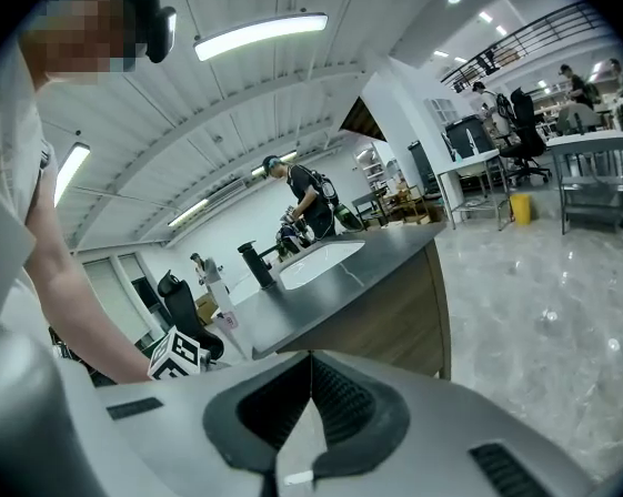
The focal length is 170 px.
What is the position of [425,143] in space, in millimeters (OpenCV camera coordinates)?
(1496, -1433, 1820)

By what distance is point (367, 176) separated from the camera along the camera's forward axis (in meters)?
4.422

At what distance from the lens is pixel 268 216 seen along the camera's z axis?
13.289 feet

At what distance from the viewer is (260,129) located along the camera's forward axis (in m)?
2.711

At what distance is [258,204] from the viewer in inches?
157.43

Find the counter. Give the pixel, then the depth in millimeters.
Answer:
[381, 271], 290 millimeters

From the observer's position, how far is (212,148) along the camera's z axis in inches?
97.43

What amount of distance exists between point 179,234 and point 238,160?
91.12 inches

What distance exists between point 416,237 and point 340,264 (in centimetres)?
19.8

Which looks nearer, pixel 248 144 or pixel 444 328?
pixel 444 328

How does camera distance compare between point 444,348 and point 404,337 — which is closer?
point 404,337

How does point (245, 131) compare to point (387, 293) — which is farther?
point (245, 131)

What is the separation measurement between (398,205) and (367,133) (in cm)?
245.2

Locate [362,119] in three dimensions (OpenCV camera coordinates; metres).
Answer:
(1.153, -3.028, 3.366)

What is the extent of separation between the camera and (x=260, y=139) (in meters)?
3.017

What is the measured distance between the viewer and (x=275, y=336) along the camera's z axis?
25.2 centimetres

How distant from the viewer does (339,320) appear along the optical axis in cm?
30.6

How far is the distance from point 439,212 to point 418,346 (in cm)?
258.2
